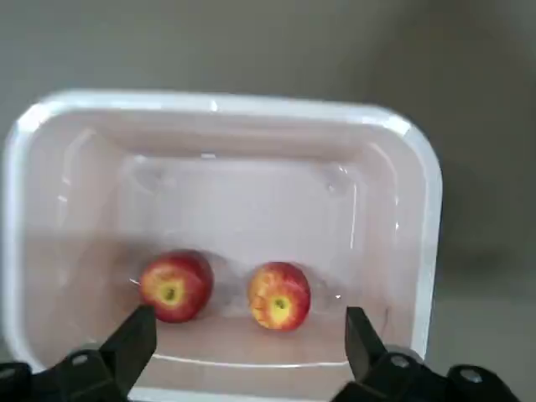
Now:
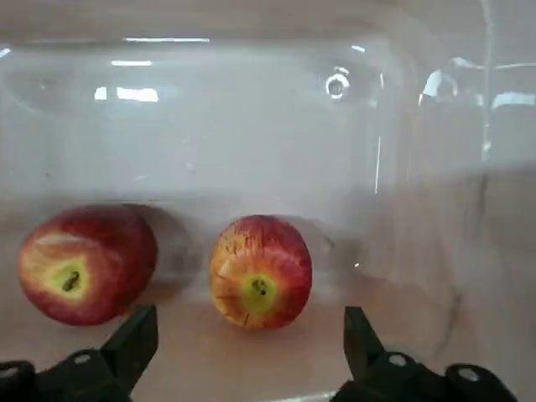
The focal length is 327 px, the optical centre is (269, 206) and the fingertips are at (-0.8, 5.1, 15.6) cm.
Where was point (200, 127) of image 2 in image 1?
[244, 206]
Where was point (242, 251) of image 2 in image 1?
[272, 282]
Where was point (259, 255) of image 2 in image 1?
[281, 285]
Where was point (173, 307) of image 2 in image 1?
[222, 316]
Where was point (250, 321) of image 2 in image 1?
[274, 324]
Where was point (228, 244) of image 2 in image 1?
[263, 277]
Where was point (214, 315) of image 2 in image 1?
[250, 320]
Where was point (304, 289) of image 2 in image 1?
[306, 307]
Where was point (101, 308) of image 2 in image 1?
[187, 312]
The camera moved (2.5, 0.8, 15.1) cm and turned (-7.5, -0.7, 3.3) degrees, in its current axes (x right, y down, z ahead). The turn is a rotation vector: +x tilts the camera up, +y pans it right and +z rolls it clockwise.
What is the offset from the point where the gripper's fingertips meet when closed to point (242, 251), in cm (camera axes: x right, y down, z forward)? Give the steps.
Match in image 1: (272, 282)
Lens distortion: small
With the camera's turn undone = (272, 282) rotated by (7.5, 0.7, -3.3) degrees = (279, 238)
Parallax in x = 279 − 242 = 37 px
Pixels from centre = 279 − 269 = 10 px
Depth = (focal length × move right − pixels from centre × move ahead) ÷ parallax = (327 × 2.5 − 10 × 15.1) ÷ 37 = (817.5 − 151) ÷ 37 = 666.5 ÷ 37 = 18.0 cm
Right of the camera = (x − centre x) × depth ÷ focal length = (242 − 269) × 18.0 ÷ 327 = -1.5 cm
Down from the camera = (y − centre y) × depth ÷ focal length = (251 − 206) × 18.0 ÷ 327 = 2.5 cm
Offset = (right, down, depth) − fingertips = (-1.5, 2.5, 18.0) − (-0.8, 5.1, 15.6) = (-0.7, -2.6, 2.4) cm
Between the fingers? no
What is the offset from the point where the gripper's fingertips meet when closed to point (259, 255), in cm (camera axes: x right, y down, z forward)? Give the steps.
Match in image 1: (281, 285)
Lens distortion: small
With the camera's turn undone = (281, 285) rotated by (7.5, 0.7, -3.3) degrees = (288, 240)
Parallax in x = 288 − 259 = 29 px
Pixels from centre = 288 − 269 = 19 px
Depth = (focal length × move right − pixels from centre × move ahead) ÷ parallax = (327 × 2.5 − 19 × 15.1) ÷ 29 = (817.5 − 286.9) ÷ 29 = 530.6 ÷ 29 = 18.3 cm
Right of the camera = (x − centre x) × depth ÷ focal length = (259 − 269) × 18.3 ÷ 327 = -0.6 cm
Down from the camera = (y − centre y) × depth ÷ focal length = (255 − 206) × 18.3 ÷ 327 = 2.7 cm
Offset = (right, down, depth) − fingertips = (-0.6, 2.7, 18.3) − (-0.8, 5.1, 15.6) = (0.2, -2.4, 2.7) cm
Between the fingers? no
